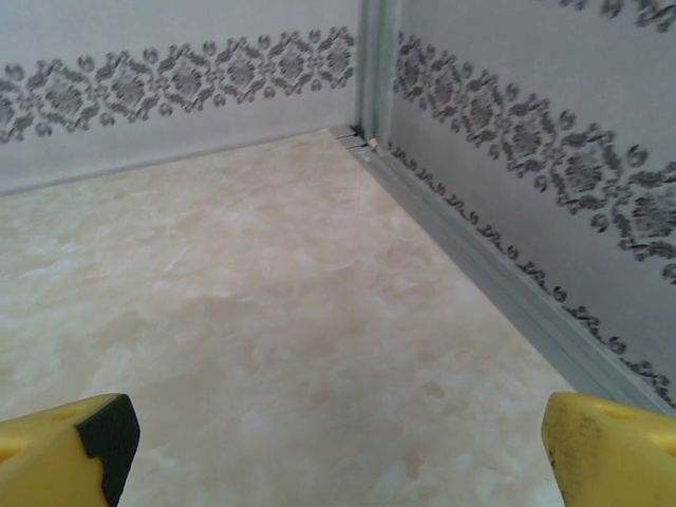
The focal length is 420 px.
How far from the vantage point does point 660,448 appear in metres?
0.068

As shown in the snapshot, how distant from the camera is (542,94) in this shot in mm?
322

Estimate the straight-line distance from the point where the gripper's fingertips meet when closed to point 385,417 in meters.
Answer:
0.160

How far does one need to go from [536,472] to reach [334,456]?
0.108 meters

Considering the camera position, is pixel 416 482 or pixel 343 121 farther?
pixel 343 121

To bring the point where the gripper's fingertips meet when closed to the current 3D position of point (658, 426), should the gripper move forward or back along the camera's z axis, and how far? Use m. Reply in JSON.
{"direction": "back", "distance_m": 0.021}

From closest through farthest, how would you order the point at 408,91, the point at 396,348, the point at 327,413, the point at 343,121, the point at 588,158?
the point at 327,413 → the point at 396,348 → the point at 588,158 → the point at 408,91 → the point at 343,121

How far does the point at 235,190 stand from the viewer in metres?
0.413

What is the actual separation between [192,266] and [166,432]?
0.137 metres

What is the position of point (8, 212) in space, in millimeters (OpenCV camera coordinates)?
(-307, -42, 383)

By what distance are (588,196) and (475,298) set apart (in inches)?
4.50

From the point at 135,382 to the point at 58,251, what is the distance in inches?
6.37

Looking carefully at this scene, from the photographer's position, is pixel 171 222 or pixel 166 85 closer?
pixel 171 222

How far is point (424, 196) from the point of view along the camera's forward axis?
478 mm

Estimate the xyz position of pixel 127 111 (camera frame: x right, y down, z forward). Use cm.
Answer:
(-22.5, -15.6, 43.9)

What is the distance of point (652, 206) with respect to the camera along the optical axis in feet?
0.883

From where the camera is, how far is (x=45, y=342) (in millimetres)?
277

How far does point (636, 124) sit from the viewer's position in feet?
0.867

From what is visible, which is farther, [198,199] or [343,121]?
[343,121]

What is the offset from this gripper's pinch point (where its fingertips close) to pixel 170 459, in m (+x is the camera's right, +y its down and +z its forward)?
(-0.091, 0.073, 0.128)

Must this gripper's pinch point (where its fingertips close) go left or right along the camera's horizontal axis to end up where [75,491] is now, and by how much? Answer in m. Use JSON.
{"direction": "left", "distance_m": 0.048}

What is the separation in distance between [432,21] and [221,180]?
10.51 inches

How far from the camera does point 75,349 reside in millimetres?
273

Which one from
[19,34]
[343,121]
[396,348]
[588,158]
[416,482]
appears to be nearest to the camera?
[416,482]

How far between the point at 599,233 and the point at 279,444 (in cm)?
27.1

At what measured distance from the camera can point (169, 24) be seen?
0.409 meters

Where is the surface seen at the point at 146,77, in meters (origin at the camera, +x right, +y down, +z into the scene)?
(-0.200, -0.187, 0.428)
